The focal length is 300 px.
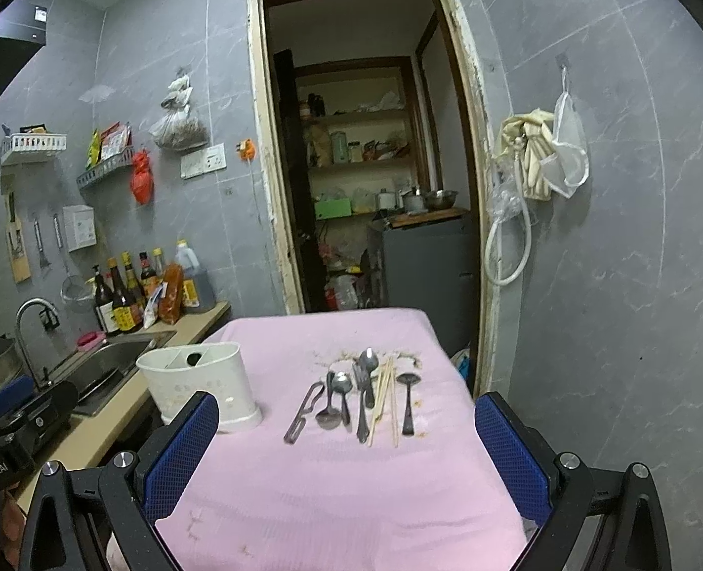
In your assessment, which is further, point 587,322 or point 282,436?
point 587,322

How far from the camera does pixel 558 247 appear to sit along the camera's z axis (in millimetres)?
731

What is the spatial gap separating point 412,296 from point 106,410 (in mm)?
1276

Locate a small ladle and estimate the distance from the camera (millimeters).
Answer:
(407, 402), 432 millimeters

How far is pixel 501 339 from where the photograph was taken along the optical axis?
1.063 metres

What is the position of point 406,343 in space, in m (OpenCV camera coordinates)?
(0.114, 0.118, 0.609)

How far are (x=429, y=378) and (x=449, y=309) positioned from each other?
1028mm

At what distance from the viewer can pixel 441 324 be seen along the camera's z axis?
147.2cm

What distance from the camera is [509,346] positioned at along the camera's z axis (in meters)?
1.068

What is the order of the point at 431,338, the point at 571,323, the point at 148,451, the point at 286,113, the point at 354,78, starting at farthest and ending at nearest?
the point at 354,78
the point at 286,113
the point at 571,323
the point at 431,338
the point at 148,451

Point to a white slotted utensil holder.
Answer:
[201, 385]

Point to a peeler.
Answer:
(304, 412)

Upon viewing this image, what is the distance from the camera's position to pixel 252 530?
220 mm

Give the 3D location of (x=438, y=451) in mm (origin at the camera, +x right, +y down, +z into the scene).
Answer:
(111, 205, 328)

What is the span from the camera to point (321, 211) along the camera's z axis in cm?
206.0

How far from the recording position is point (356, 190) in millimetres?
2228

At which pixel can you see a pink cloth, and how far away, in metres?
(342, 478), 0.304 metres

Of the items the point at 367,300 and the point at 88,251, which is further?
the point at 367,300

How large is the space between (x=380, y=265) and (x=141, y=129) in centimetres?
123.2

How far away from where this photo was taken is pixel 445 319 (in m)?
1.466

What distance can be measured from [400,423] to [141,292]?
1018 millimetres

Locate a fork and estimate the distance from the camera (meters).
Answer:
(363, 404), 0.441 meters
